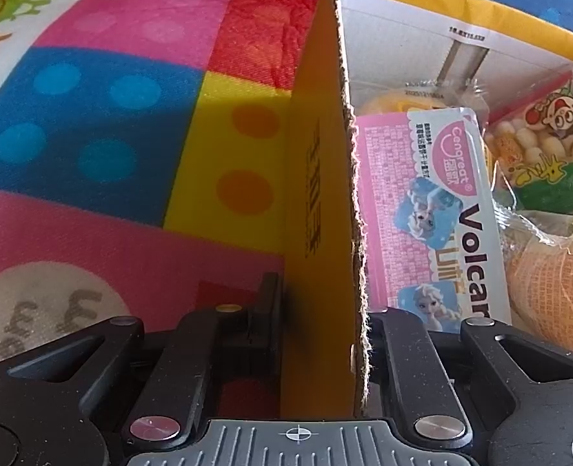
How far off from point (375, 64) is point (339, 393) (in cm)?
16.8

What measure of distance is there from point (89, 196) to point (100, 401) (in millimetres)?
121

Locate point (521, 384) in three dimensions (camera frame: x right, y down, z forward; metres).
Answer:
(0.037, 0.026, 0.069)

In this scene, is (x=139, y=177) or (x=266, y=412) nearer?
(x=266, y=412)

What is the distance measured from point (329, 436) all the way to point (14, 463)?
1.71 inches

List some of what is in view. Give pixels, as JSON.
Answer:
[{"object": "pink snack packet", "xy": [424, 210]}, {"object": "yellow cardboard box", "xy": [321, 158]}]

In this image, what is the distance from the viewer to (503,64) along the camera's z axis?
0.211 metres

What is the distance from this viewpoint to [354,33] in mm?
200

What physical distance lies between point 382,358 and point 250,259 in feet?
0.330

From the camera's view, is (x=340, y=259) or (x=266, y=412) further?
(x=266, y=412)

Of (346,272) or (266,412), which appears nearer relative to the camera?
(346,272)

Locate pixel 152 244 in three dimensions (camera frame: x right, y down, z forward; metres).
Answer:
(-0.049, 0.005, 0.173)

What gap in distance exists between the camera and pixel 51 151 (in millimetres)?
183

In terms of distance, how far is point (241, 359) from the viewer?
0.325 ft

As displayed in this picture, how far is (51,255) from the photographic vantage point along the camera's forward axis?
159 millimetres

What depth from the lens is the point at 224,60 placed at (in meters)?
0.237

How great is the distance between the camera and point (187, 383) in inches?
2.89

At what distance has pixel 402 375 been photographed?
75 millimetres
